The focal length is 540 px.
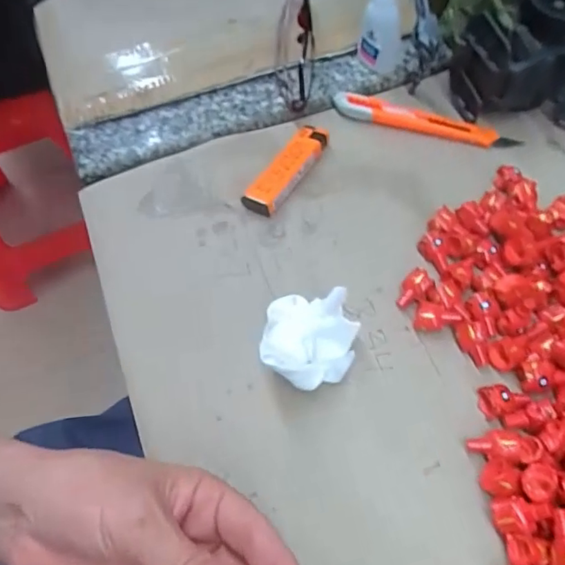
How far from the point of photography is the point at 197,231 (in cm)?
36.1

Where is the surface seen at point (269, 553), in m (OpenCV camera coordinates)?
(-0.005, 0.105, 0.210)

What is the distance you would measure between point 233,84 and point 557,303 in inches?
11.14

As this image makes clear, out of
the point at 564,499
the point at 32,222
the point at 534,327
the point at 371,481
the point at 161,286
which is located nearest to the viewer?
the point at 564,499

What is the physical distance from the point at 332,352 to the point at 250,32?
0.991ft

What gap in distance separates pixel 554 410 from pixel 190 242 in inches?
9.20

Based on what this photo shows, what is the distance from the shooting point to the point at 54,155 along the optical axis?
1.323 metres

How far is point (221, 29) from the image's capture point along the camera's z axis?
465 millimetres

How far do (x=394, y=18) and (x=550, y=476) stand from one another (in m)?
0.324

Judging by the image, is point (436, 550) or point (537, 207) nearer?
point (436, 550)

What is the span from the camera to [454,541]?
0.257 meters

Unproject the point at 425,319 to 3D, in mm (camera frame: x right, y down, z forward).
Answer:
(81, 21, 308)

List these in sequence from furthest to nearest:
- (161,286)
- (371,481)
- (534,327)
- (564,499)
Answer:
(161,286), (534,327), (371,481), (564,499)

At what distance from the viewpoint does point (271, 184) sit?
36.4 centimetres

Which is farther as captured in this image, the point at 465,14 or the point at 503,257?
the point at 465,14

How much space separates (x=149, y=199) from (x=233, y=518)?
0.227 meters

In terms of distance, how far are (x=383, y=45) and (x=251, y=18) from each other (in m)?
0.128

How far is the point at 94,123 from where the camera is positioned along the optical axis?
1.343ft

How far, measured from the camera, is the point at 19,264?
1077mm

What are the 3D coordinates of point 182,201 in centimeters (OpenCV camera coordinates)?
(-6.9, -5.6, 37.2)

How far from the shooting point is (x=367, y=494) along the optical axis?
0.892 feet

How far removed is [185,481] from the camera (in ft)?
0.784

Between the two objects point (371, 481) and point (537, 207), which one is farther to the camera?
point (537, 207)
